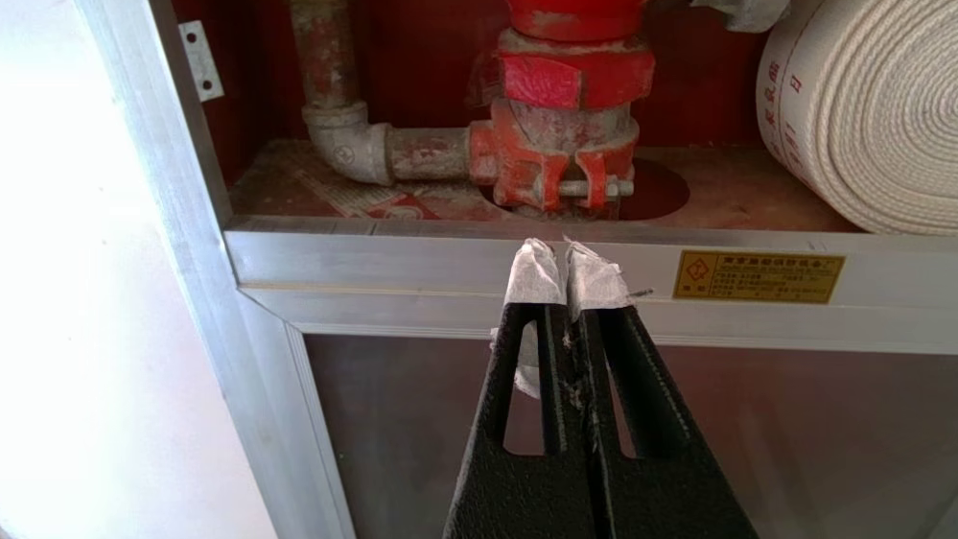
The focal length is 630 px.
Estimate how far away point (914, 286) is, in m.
0.367
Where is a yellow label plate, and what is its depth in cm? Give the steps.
Position in the image: (758, 276)
Opposite edges: (677, 274), (837, 280)
Apparent size = √((837 − 677)² + (280 − 274)²) = 160 px
True size ≈ 9.4 cm
Depth = focal length × true size / apparent size = 630 × 9.4 / 160 = 37.0 cm
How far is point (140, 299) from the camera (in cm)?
69.1
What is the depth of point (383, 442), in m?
0.473
